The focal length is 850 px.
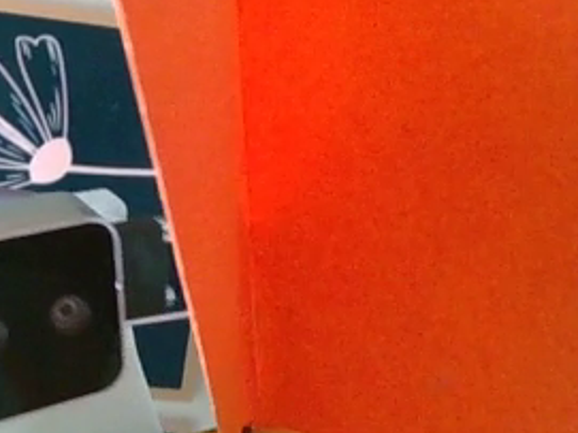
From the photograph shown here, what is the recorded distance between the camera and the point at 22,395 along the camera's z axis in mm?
180

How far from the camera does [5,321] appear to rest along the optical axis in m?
0.174

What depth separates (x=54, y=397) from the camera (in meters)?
0.183

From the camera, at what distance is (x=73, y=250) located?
0.176 meters

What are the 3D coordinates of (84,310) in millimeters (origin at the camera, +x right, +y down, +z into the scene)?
(-44, 20, 181)

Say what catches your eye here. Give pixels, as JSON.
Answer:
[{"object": "wings", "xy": [568, 137]}]

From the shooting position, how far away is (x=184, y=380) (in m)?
0.736

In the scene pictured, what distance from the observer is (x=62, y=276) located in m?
0.177

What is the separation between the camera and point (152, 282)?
0.191 meters

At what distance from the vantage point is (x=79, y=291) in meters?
0.179
